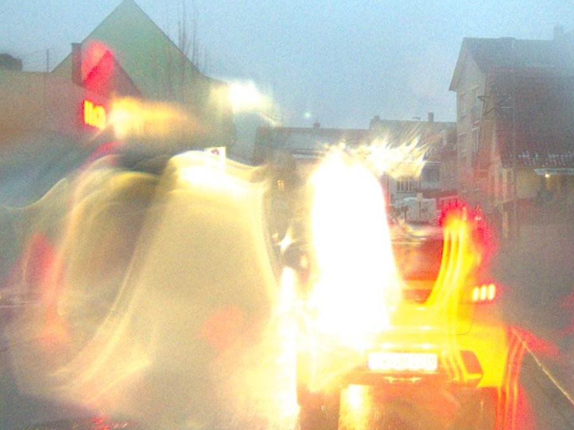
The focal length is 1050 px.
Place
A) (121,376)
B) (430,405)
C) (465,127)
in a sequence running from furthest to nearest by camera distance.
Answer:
1. (465,127)
2. (121,376)
3. (430,405)

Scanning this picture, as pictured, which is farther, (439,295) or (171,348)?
(171,348)

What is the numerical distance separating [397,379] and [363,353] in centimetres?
31

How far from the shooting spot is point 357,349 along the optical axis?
7613mm

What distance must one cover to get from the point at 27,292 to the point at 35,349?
83 centimetres

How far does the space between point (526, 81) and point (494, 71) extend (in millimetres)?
1851

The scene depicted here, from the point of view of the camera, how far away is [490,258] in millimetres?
8011

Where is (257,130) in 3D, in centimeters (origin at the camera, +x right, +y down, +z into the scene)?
(-133, -367, 4855)

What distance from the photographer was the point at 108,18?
6259 cm

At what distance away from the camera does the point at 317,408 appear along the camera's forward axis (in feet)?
25.0

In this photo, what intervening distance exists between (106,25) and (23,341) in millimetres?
50282

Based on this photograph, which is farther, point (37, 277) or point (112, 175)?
point (112, 175)

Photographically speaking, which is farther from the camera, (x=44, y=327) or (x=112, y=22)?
(x=112, y=22)

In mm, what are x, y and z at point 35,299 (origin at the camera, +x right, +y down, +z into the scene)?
(-3750, 1210, 16337)

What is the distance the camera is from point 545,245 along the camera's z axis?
40648mm

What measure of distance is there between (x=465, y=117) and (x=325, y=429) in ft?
216

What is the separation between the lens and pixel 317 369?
25.4 ft

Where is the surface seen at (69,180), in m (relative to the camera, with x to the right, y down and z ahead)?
(-5.92, -0.90, 29.84)

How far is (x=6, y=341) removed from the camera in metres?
13.9

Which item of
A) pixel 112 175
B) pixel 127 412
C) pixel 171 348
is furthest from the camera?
pixel 112 175

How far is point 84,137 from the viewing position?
30913 mm

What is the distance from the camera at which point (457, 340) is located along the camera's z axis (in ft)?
24.8

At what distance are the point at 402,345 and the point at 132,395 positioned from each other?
2748 mm
